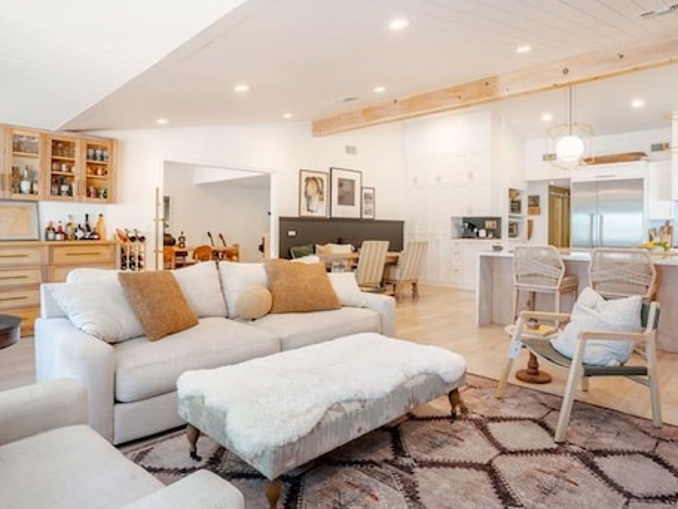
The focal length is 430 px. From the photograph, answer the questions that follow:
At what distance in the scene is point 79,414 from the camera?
5.37 ft

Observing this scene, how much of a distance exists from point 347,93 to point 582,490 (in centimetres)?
413

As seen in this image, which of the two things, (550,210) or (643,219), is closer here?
(643,219)

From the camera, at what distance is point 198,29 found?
8.29ft

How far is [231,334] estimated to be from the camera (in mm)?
2806

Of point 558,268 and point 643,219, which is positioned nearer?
point 558,268

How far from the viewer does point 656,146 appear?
21.5ft

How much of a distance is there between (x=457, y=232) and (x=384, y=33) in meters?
5.89

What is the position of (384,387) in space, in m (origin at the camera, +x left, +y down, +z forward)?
(-0.22, 0.61, 2.03)

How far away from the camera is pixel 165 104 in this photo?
4352mm

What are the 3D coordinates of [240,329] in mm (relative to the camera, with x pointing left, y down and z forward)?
(627, 480, 2910)

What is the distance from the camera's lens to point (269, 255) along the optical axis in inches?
301

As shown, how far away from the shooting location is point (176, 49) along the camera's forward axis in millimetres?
2756

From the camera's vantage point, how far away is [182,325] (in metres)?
2.84

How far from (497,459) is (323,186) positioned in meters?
6.39

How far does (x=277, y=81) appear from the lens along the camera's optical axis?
3989 millimetres

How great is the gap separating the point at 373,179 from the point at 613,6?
619 cm

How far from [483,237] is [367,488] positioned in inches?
260

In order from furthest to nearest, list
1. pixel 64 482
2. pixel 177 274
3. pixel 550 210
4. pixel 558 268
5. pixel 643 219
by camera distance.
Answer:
pixel 550 210, pixel 643 219, pixel 558 268, pixel 177 274, pixel 64 482

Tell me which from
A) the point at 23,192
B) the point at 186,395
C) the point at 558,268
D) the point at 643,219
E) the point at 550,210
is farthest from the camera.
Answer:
the point at 550,210

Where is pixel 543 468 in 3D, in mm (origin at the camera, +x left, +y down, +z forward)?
(-966, 1001, 2012)

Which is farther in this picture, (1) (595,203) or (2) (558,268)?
(1) (595,203)

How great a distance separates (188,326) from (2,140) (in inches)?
134
